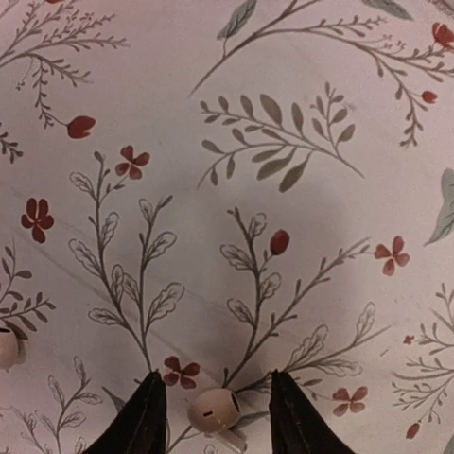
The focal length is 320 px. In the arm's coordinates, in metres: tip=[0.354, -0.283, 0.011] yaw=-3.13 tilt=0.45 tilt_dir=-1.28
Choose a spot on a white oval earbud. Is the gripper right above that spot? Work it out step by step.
White oval earbud: at (213, 413)
Going straight down, the gripper lands at: (222, 371)
Error right in the image ≈ -0.003 m
Error up in the image ≈ -0.014 m
Image right, in the arm's axes = (cos(yaw), sin(yaw)) = (cos(-3.13), sin(-3.13)) = (-1.000, -0.012)
Image up, in the arm's axes = (-sin(yaw), cos(yaw)) = (0.012, -1.000)
Move = error right × image right + error up × image up = -0.003 × (-1.000, -0.012) + (-0.014) × (0.012, -1.000) = (0.003, 0.014) m
Goal = tip + move = (0.354, -0.283) + (0.003, 0.014) = (0.357, -0.269) m
Length of the move = √(0.003² + 0.014²) = 0.014 m
Lined up (within 0.02 m)? 0.014 < 0.02, so yes
